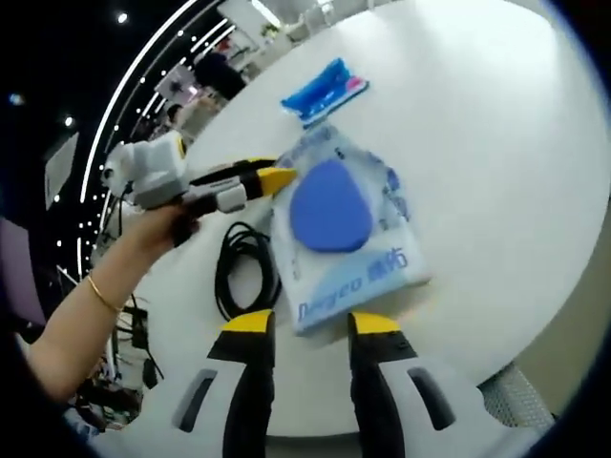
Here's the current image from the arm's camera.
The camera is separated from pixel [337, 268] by 5.8 inches.
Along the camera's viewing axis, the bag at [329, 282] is 5.6 inches out.
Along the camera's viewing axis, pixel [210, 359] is 2.6 inches out.
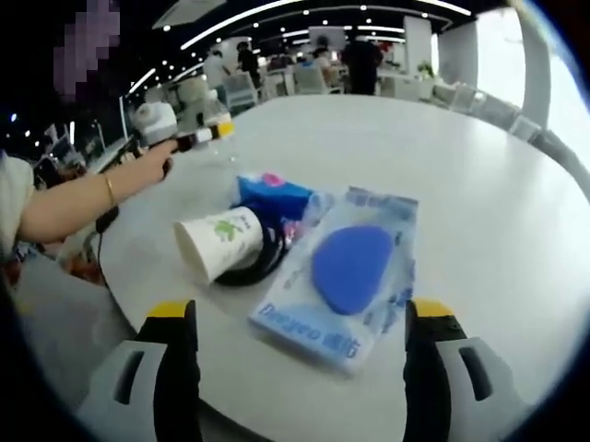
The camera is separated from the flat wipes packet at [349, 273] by 7.0 inches.
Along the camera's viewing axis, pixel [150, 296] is 7.7 inches out.
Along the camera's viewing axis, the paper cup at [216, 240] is 6.6 inches out.
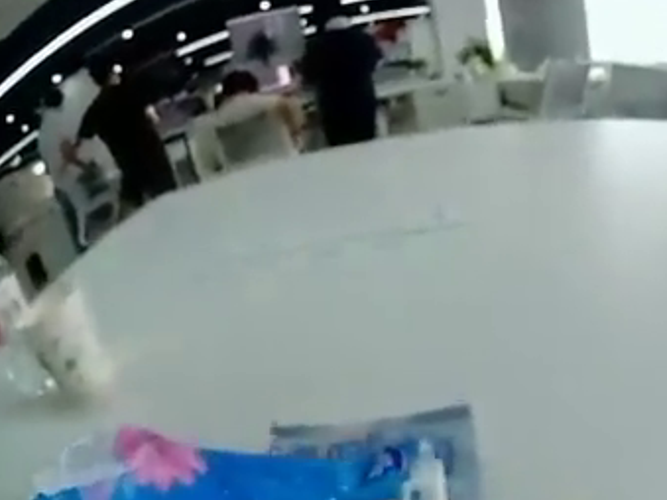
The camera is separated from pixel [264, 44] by 119.1 inches.
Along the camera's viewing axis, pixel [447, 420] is 6.1 inches out.
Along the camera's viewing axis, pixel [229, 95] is 90.7 inches out.
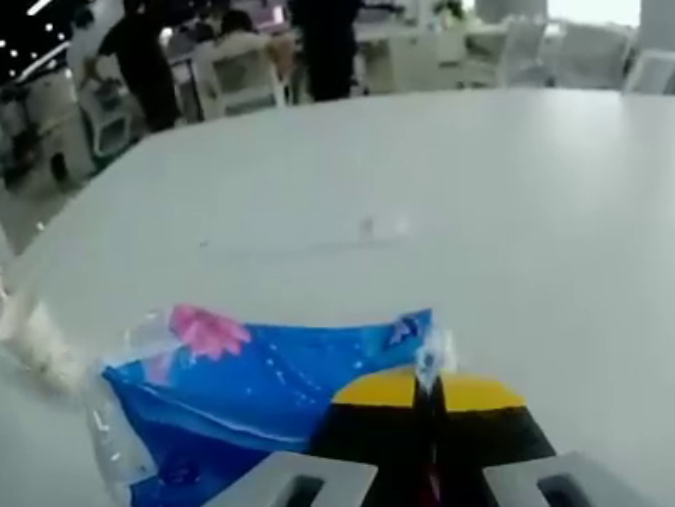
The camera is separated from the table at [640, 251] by 10.1 inches.
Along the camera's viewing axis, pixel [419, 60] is 99.8 inches out.
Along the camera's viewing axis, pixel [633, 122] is 20.2 inches out.
